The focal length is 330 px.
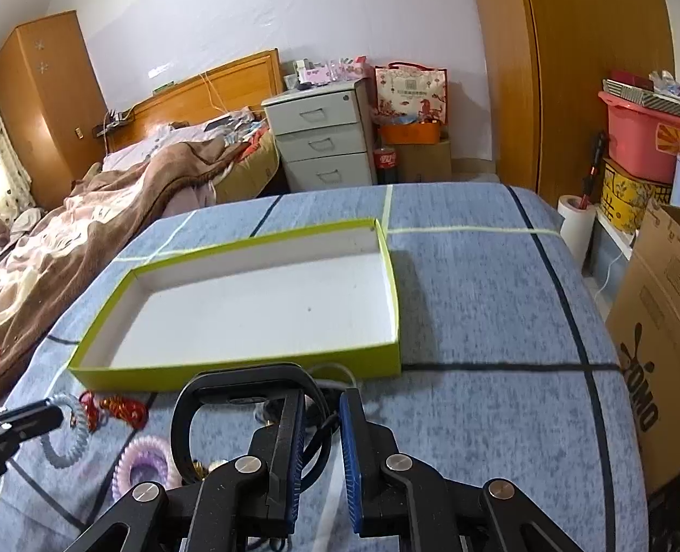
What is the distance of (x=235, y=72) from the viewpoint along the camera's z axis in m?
1.517

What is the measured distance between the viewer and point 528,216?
0.318 m

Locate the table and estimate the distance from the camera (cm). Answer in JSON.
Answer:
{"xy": [484, 305], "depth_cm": 23.1}

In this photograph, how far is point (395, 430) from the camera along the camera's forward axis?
17.0cm

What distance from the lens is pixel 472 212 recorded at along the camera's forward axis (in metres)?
0.339

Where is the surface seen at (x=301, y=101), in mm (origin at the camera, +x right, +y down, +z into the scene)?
(-143, -716, 1219)

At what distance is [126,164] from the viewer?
5.248ft

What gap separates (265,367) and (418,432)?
3.90 inches

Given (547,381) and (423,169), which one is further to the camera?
(423,169)

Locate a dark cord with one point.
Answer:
[322, 440]

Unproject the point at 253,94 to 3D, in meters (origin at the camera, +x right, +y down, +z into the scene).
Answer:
(-0.443, -0.992, 1.567)

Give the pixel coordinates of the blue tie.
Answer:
(70, 440)

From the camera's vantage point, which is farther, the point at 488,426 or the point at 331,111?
the point at 331,111

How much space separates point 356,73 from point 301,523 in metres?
1.660

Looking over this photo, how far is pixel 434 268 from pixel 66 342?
16.21 inches

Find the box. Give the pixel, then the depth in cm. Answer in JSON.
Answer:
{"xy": [249, 309], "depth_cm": 27.3}

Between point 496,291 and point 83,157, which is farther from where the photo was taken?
point 83,157

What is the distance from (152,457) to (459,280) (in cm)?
26.1

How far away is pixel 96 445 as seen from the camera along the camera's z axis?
0.181m

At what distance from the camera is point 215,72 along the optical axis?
1.538 metres

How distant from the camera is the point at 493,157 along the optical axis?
1.591 meters
